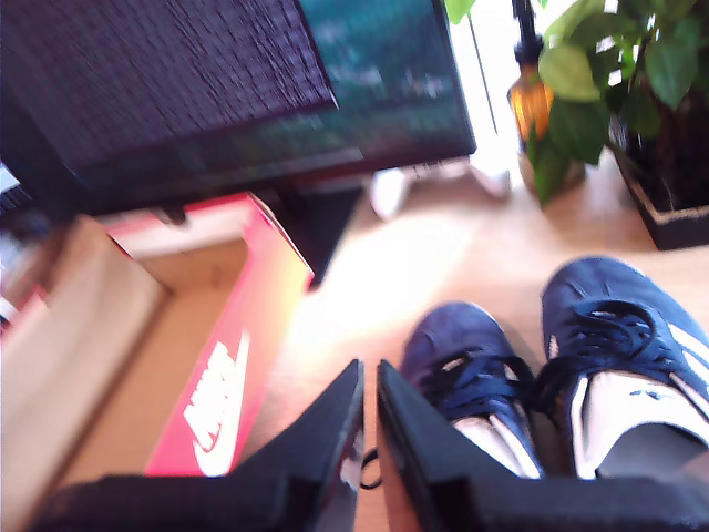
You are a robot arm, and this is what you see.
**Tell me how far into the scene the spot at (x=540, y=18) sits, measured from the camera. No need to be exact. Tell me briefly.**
About 0.44 metres from the camera.

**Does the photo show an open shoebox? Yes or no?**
Yes.

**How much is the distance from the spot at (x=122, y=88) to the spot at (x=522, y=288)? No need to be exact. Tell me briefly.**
Roughly 0.41 metres.

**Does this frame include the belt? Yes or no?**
No.

